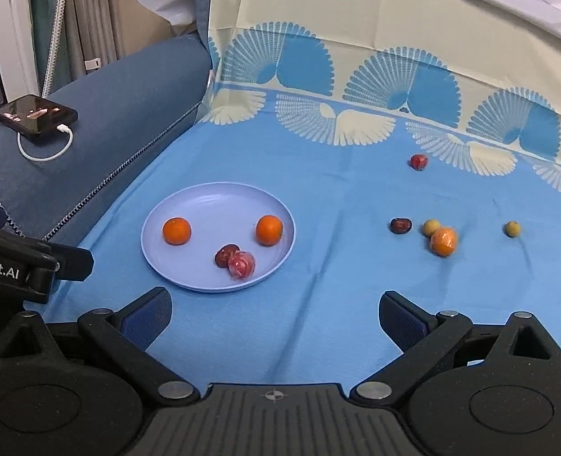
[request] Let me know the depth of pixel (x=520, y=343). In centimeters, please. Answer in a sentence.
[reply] The camera sees pixel (x=520, y=343) at a depth of 7.6 centimeters.
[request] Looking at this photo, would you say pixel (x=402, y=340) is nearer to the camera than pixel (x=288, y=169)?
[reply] yes
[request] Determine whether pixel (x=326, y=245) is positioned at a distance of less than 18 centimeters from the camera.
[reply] no
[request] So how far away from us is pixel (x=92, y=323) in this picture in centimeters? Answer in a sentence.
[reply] The camera sees pixel (x=92, y=323) at a depth of 8.0 centimeters.
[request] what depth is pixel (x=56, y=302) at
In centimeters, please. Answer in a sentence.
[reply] From the viewpoint of this photo, pixel (x=56, y=302) is 33.8 centimeters away.
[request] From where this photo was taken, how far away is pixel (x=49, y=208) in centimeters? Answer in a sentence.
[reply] Seen from the camera, pixel (x=49, y=208) lies at a depth of 35.4 centimeters.
